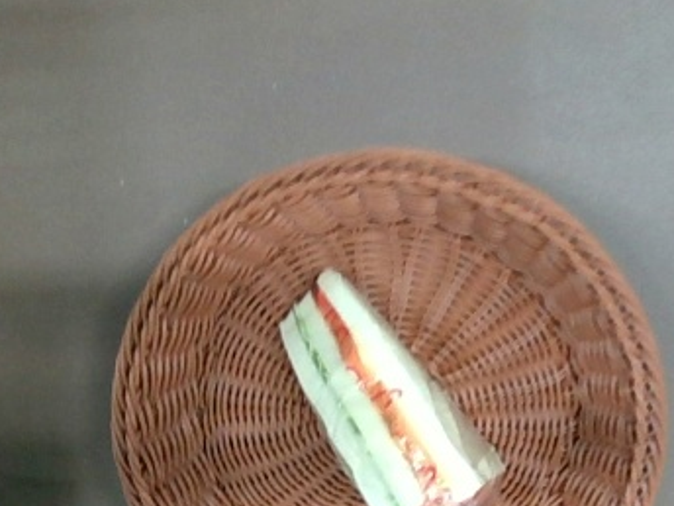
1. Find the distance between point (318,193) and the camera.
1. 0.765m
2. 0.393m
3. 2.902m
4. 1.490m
2. 0.393m
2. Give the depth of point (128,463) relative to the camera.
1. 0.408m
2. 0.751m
1. 0.408m
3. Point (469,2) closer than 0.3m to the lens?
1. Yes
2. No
2. No
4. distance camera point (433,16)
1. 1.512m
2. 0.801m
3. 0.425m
3. 0.425m
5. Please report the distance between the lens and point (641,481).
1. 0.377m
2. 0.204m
1. 0.377m
